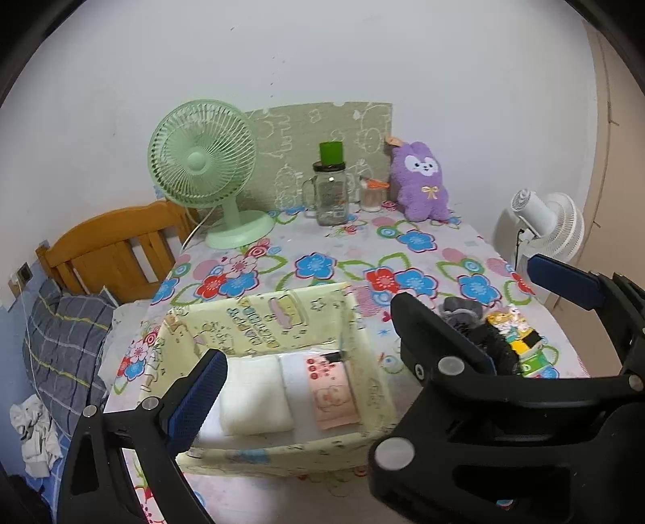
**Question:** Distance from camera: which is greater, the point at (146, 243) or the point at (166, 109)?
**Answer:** From the camera's viewpoint, the farther of the point at (146, 243) and the point at (166, 109) is the point at (146, 243).

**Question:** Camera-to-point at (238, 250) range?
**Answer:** Measured from the camera, the point at (238, 250) is 506 mm away.

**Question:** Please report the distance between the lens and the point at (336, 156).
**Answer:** The point at (336, 156) lies at roughly 469 mm from the camera.

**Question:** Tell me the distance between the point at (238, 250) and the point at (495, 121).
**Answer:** The Euclidean distance from the point at (238, 250) to the point at (495, 121) measures 831 mm.

